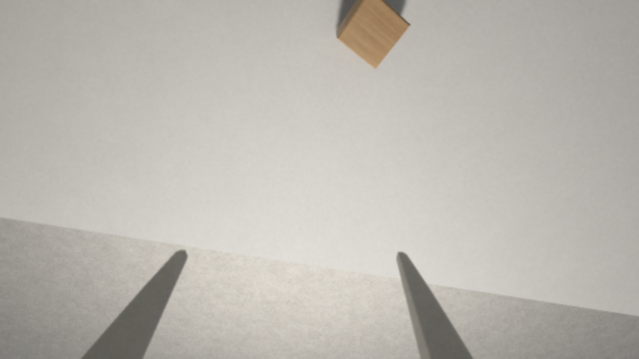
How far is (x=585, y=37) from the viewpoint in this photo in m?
0.24

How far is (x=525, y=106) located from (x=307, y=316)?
1608mm

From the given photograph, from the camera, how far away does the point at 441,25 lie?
0.24m

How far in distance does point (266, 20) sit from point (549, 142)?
0.30 m

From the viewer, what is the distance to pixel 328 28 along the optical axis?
9.43 inches

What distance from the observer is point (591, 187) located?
323mm

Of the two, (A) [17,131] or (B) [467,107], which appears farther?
(A) [17,131]

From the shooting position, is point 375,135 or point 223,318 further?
point 223,318

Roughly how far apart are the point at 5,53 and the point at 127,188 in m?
0.16

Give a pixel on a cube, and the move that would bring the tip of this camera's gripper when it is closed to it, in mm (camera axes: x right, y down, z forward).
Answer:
[371, 30], offset (48, -134, 101)

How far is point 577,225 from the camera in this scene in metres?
0.35

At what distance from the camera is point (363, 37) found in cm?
20.9

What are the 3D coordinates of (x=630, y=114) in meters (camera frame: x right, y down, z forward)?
(0.296, -0.062, 0.273)

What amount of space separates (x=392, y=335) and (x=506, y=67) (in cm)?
179.9

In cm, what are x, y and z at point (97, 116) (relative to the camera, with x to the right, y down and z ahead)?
(-22.4, -6.4, 29.0)

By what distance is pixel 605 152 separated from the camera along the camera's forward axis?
297 millimetres

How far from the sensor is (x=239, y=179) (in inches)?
13.01
